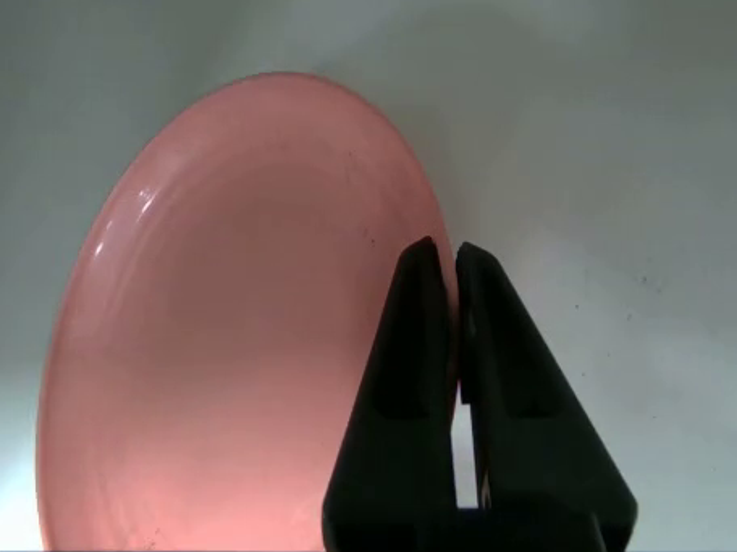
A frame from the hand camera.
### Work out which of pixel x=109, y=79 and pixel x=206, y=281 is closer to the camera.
pixel x=206, y=281

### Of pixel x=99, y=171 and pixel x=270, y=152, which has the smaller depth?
pixel x=270, y=152

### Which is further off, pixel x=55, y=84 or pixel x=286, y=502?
pixel x=55, y=84

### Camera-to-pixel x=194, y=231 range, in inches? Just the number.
7

